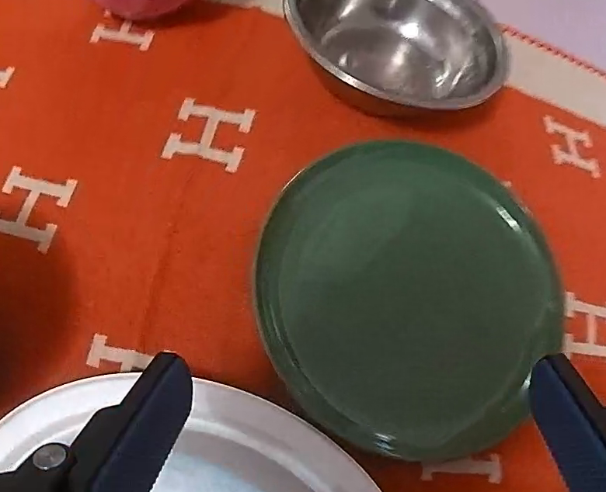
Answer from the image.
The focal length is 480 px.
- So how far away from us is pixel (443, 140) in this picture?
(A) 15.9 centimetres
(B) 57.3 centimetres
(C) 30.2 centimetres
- (C)
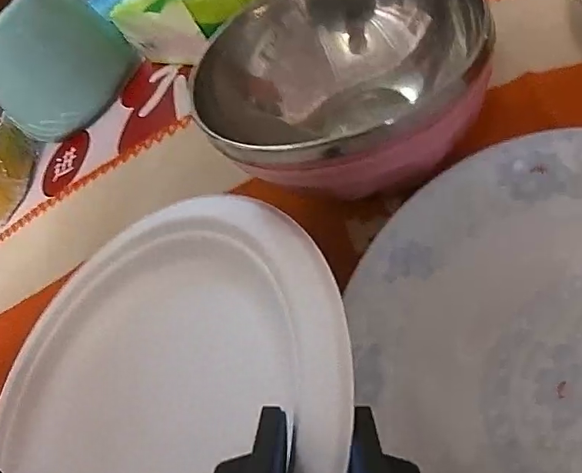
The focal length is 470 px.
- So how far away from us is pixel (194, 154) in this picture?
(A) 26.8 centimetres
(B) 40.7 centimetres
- (A)
